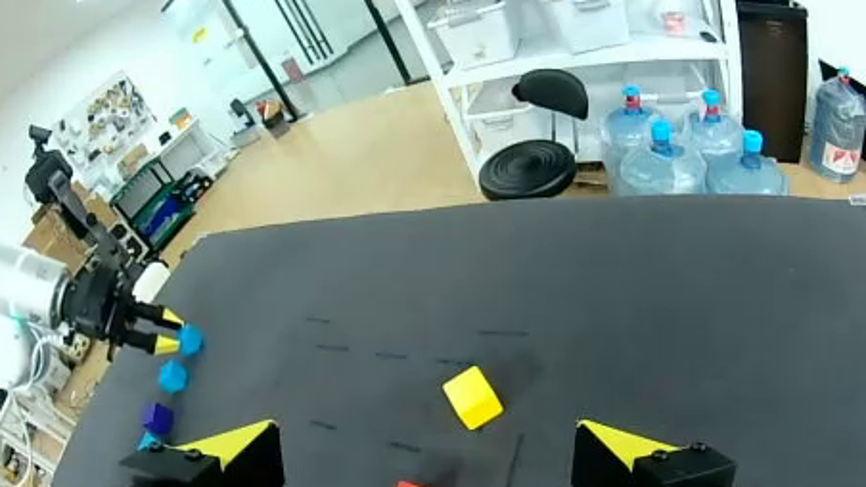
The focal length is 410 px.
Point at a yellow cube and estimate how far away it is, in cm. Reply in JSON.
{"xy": [474, 399], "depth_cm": 27.8}
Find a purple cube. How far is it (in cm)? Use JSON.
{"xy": [158, 418], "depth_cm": 41.0}
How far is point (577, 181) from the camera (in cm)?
157.9
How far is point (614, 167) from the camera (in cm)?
117.1
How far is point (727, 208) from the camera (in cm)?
32.9
